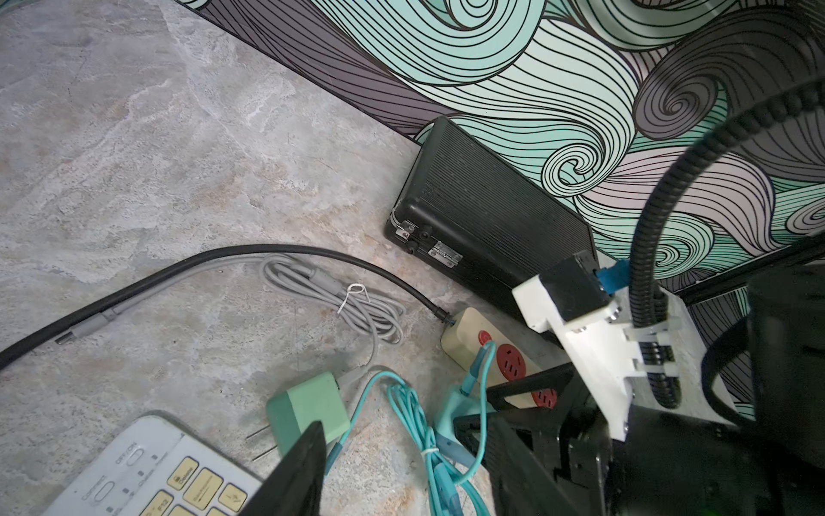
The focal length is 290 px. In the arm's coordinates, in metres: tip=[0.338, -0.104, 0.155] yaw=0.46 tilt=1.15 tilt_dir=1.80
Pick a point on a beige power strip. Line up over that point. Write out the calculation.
Beige power strip: at (474, 330)
Going straight down, the gripper lands at: (312, 458)
Error right in the picture ~ 0.136 m
Error up in the picture ~ 0.103 m
Picture right, in the arm's axes = (cos(yaw), sin(yaw)) = (cos(0.46), sin(0.46)) = (0.896, 0.444)
Picture up, in the arm's axes = (-sin(yaw), cos(yaw)) = (-0.444, 0.896)
Move = error right * picture right + error up * picture up = 0.136 * (0.896, 0.444) + 0.103 * (-0.444, 0.896) = (0.076, 0.153) m
Goal = tip + move = (0.338, -0.104) + (0.076, 0.153) = (0.414, 0.049) m
Length of the move = sqrt(0.076**2 + 0.153**2) = 0.171 m
Lined up to begin with (within 0.02 m)? 0.171 >= 0.02, so no
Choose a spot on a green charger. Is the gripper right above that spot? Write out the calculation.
Green charger: at (310, 402)
Going straight down, the gripper lands at: (312, 458)
Error right in the picture ~ -0.012 m
Error up in the picture ~ 0.028 m
Picture right, in the arm's axes = (cos(yaw), sin(yaw)) = (cos(0.46), sin(0.46)) = (0.896, 0.444)
Picture up, in the arm's axes = (-sin(yaw), cos(yaw)) = (-0.444, 0.896)
Move = error right * picture right + error up * picture up = -0.012 * (0.896, 0.444) + 0.028 * (-0.444, 0.896) = (-0.023, 0.020) m
Goal = tip + move = (0.338, -0.104) + (-0.023, 0.020) = (0.315, -0.084) m
Length of the move = sqrt((-0.023)**2 + 0.020**2) = 0.030 m
Lined up (within 0.02 m)? 0.030 >= 0.02, so no
